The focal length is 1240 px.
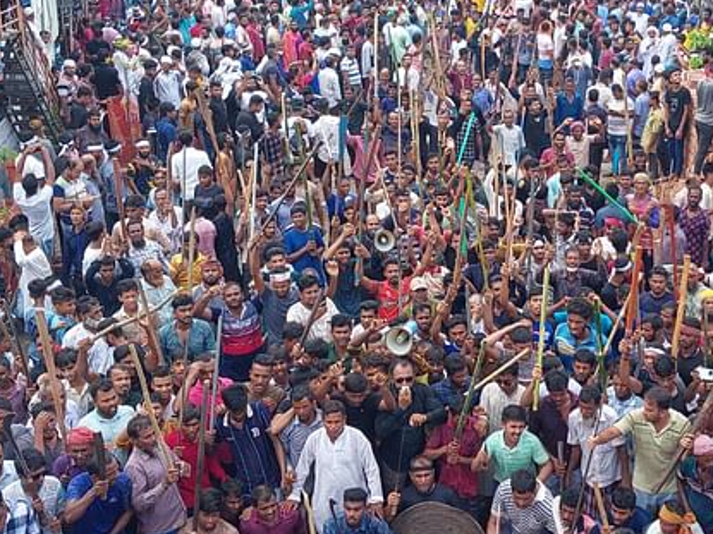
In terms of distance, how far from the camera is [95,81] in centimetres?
1559

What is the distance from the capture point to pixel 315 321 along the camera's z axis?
27.8 ft

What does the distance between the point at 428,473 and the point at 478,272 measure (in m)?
2.63

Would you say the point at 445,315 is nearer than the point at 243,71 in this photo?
Yes

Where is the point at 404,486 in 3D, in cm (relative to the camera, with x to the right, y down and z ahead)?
(29, 131, 748)

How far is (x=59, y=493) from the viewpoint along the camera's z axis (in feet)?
21.9

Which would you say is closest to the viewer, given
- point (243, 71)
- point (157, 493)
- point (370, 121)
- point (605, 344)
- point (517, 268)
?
point (157, 493)

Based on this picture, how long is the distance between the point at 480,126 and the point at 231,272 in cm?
477

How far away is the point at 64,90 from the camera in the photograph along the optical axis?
54.6 ft

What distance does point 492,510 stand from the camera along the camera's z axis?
23.1ft

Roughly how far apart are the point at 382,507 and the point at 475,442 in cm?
72

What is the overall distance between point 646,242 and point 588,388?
321 centimetres

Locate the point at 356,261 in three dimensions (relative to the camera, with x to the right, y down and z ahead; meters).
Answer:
(0.00, -0.04, 9.83)

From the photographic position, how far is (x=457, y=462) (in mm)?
7369

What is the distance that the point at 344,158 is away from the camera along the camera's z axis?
1285 cm

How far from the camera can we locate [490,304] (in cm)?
862

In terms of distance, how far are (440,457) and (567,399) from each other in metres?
0.84

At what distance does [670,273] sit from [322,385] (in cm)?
337

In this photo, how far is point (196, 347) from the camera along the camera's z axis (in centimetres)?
840

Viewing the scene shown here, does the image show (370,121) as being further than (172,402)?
Yes

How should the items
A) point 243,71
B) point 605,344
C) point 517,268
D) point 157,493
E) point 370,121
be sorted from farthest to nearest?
point 243,71 → point 370,121 → point 517,268 → point 605,344 → point 157,493

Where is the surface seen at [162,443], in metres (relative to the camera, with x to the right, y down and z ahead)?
(-1.04, 0.95, 6.81)

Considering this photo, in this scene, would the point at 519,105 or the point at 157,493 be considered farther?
the point at 519,105
